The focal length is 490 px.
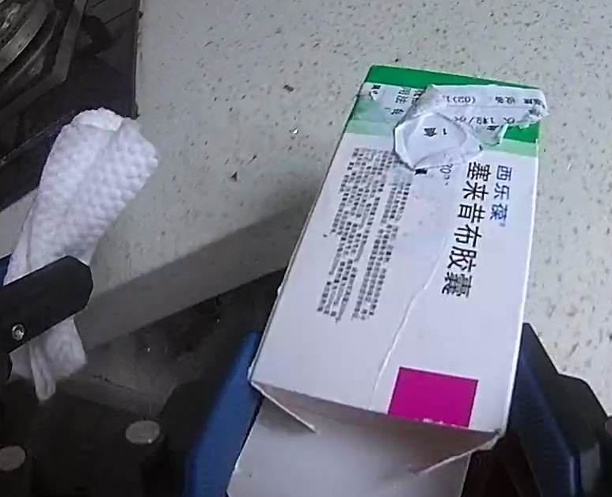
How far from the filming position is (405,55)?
0.727 ft

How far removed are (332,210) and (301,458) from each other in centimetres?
6.3

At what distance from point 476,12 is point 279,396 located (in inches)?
8.61

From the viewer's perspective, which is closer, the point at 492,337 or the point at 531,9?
the point at 492,337

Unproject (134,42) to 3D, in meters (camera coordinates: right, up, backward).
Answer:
(-0.125, 0.140, -0.300)

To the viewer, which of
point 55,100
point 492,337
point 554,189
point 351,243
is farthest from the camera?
point 55,100

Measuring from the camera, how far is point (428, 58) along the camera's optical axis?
0.216m

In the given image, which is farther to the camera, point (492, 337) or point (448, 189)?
point (448, 189)

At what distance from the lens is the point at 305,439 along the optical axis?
0.372ft

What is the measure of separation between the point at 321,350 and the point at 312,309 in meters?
0.010

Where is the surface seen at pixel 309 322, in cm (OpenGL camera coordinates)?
(0.1, -1.7, -10.7)

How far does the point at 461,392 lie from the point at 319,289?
0.040 metres

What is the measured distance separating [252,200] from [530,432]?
15.8 centimetres

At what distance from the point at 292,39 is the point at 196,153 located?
8.5 cm

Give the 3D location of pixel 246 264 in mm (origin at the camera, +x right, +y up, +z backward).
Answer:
(-26, -7, -208)

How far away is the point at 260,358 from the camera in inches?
4.12

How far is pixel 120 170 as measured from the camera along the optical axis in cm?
13.4

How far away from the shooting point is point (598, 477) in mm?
62

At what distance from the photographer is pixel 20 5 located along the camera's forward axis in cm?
35.1

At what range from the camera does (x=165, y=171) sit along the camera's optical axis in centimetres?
23.9

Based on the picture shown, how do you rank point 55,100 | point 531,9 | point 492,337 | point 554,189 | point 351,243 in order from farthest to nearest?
point 55,100 > point 531,9 > point 554,189 > point 351,243 > point 492,337

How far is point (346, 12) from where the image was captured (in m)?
0.251

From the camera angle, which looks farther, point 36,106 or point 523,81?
point 36,106
